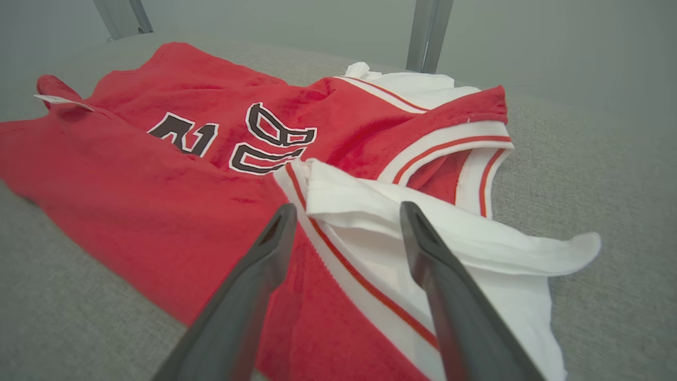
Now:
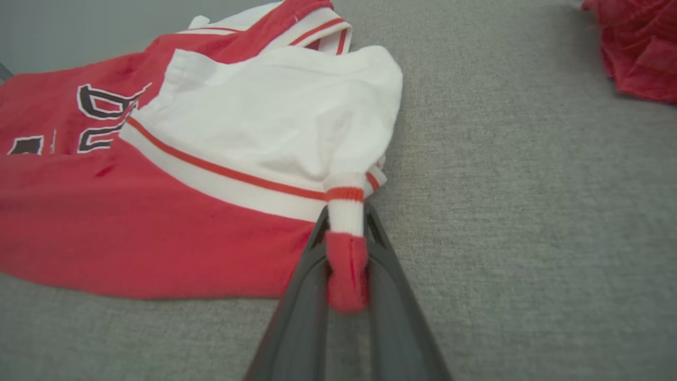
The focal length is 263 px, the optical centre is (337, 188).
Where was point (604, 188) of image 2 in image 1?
out of view
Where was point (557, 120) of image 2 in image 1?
out of view
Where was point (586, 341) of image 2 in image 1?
out of view
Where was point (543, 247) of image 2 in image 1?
out of view
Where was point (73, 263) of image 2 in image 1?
hidden
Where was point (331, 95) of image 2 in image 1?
[533, 252]
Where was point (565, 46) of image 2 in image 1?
out of view
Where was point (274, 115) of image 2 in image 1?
[472, 248]
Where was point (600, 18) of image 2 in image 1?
out of view
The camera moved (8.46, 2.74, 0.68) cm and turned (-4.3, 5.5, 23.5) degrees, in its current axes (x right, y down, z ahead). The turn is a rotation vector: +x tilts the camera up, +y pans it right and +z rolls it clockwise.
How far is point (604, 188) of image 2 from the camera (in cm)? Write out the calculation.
Same point in image 1: out of view, so can't triangulate
Depth ~ 9.5 cm
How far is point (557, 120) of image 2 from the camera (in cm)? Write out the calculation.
Same point in image 1: out of view, so can't triangulate
Depth ~ 11.6 cm
